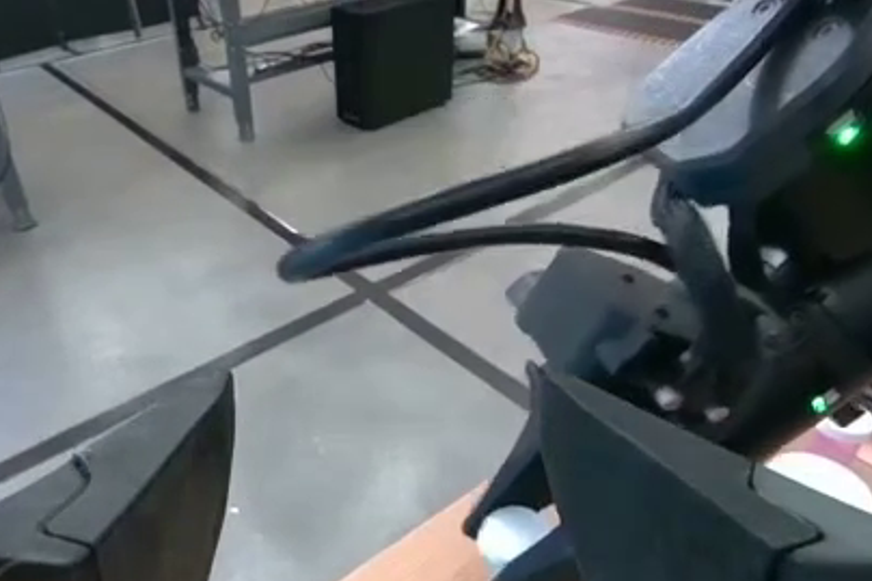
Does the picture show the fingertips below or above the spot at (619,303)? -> The fingertips appear below the spot at (619,303) in the picture.
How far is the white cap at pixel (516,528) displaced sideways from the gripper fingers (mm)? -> My estimate is 62 millimetres to the right.
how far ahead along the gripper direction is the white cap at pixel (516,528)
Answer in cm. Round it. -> Estimated 13 centimetres.
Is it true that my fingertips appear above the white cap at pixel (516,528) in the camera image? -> Yes.
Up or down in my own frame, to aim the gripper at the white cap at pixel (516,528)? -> The gripper should go down.
